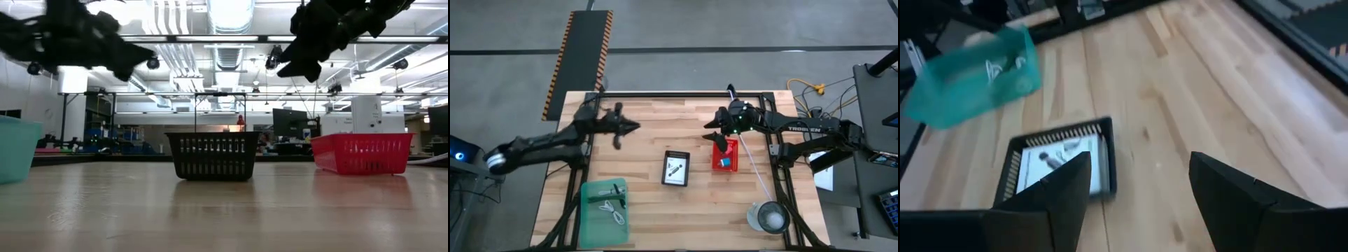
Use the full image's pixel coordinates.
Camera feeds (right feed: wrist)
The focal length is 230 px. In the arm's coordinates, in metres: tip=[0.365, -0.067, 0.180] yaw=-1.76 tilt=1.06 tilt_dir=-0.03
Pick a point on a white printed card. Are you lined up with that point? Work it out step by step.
White printed card: pixel (1060, 151)
Spot straight below the gripper: (1178, 244)
Offset right in the image: about -0.143 m
Offset up in the image: about 0.117 m
Image right, in the arm's axes = (cos(yaw), sin(yaw)) = (cos(-1.76), sin(-1.76)) = (-0.188, -0.982)
Image up, in the arm's axes = (-sin(yaw), cos(yaw)) = (0.982, -0.188)
Move = offset right * image right + offset up * image up = -0.143 * (-0.188, -0.982) + 0.117 * (0.982, -0.188) = (0.142, 0.118) m
New position = tip + move = (0.365, -0.067) + (0.142, 0.118) = (0.507, 0.051) m
Length of the move = sqrt(0.142^2 + 0.118^2) = 0.185 m
Lined up (within 0.02 m)? 0.185 >= 0.02, so no
